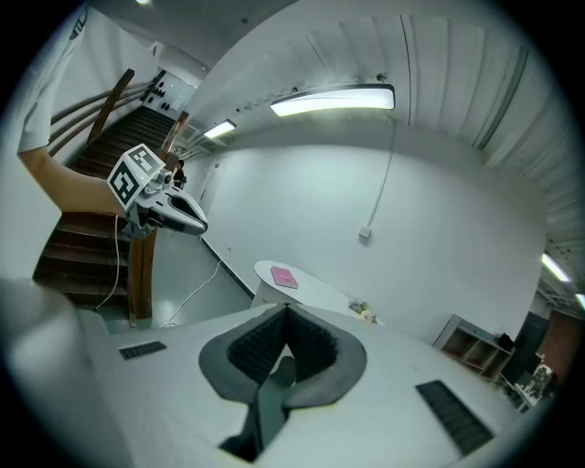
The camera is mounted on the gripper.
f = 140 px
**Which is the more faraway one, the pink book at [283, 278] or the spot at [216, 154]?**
The spot at [216, 154].

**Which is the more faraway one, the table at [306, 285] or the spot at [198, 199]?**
The spot at [198, 199].

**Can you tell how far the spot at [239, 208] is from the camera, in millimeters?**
2037 millimeters.

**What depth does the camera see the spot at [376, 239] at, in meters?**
1.06 meters.

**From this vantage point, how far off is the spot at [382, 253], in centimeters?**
102 centimeters.

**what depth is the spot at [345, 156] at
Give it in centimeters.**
128 centimeters.

